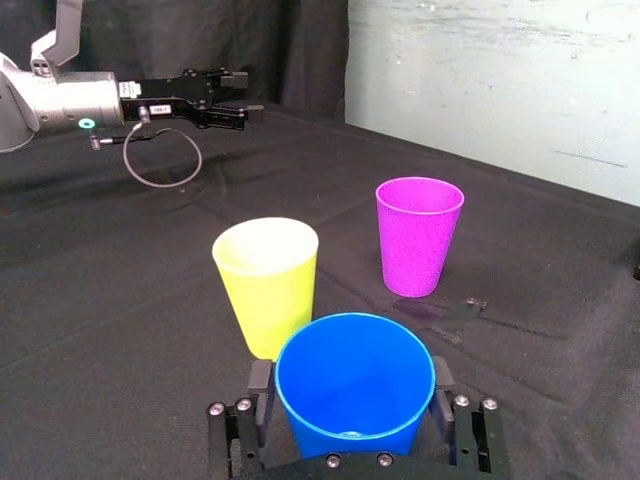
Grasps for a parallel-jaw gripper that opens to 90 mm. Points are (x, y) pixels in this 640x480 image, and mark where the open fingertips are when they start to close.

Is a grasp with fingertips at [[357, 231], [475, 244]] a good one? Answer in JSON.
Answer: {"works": true}

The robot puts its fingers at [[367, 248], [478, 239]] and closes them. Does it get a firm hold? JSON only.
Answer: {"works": true}

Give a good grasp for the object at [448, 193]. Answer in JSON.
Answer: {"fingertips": [[361, 223], [472, 233]]}

